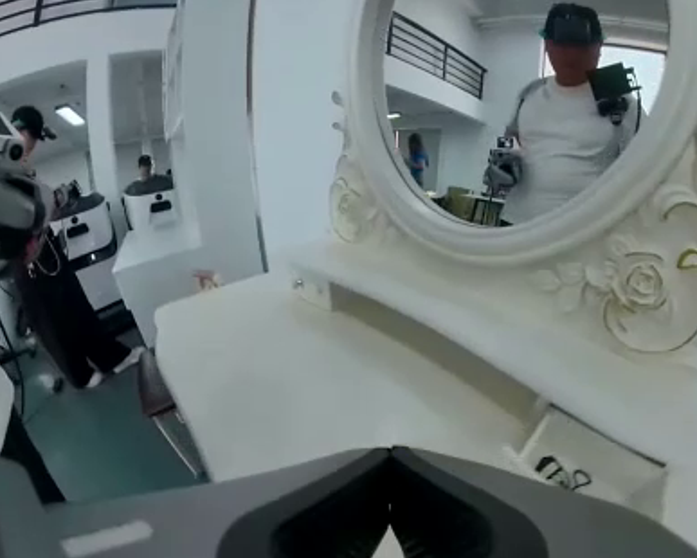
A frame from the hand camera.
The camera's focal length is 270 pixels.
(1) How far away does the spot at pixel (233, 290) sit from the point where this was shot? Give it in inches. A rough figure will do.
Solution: Roughly 26 in
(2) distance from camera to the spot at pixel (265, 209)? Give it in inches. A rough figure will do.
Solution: Roughly 46 in
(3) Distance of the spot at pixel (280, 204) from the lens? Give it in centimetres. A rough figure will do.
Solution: Roughly 101 cm
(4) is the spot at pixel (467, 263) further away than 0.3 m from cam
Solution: Yep
